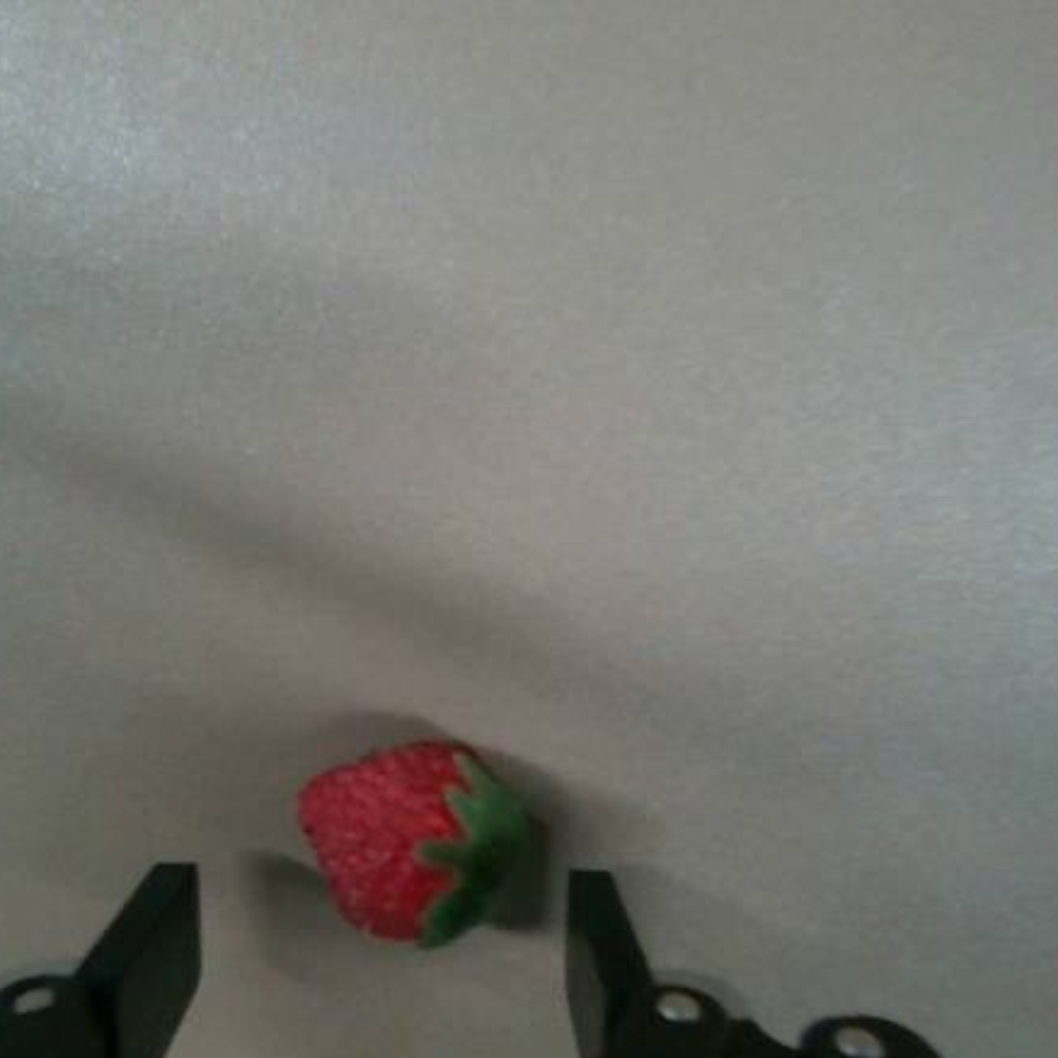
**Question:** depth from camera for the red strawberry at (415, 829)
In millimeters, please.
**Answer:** Around 139 mm

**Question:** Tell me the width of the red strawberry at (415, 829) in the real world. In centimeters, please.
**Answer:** Around 3.1 cm

